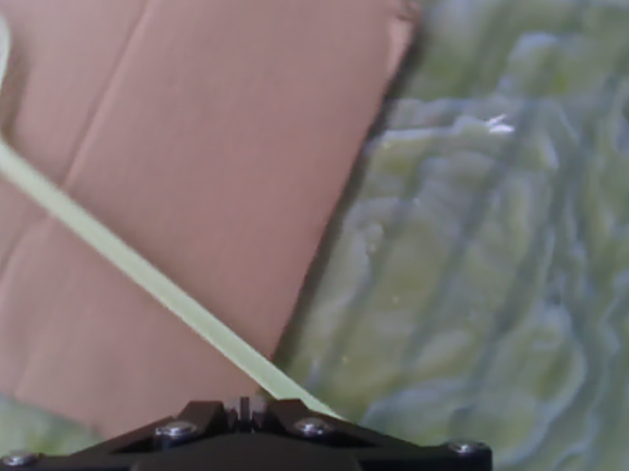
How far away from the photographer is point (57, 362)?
366mm

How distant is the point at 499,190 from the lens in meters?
0.416

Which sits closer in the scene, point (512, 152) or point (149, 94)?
point (149, 94)

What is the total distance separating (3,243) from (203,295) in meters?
0.110

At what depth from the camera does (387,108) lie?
40.5 centimetres

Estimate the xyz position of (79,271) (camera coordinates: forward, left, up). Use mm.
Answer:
(367, 126, -19)

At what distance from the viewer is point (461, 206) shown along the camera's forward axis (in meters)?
0.411

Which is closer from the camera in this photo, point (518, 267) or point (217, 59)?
point (217, 59)

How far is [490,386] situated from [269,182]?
0.172m

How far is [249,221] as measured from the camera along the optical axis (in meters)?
0.384

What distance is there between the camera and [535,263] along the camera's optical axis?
16.44 inches

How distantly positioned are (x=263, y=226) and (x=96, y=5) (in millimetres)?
153

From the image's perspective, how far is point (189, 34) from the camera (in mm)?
383

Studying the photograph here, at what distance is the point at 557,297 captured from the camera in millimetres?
419

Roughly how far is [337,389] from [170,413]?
0.306ft

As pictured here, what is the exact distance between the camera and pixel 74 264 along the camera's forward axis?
367mm

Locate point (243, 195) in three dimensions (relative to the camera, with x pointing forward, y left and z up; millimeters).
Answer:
(384, 39, 22)

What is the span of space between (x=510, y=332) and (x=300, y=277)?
127mm

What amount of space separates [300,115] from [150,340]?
0.491ft

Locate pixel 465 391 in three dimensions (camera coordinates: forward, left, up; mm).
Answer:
(408, -85, -88)

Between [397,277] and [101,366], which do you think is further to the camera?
[397,277]
